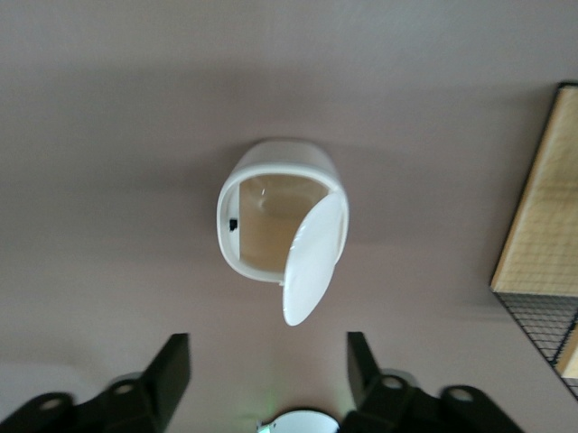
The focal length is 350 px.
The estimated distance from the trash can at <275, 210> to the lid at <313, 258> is 178 millimeters.
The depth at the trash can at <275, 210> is 491 millimeters.
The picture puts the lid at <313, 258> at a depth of 324 millimeters.
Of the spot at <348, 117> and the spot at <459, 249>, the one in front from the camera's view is the spot at <348, 117>.
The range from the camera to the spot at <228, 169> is 468 millimeters.
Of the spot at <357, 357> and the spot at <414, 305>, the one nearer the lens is the spot at <357, 357>.
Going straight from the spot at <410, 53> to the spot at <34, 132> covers 487 millimeters.
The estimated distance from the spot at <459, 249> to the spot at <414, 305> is 118 millimeters.
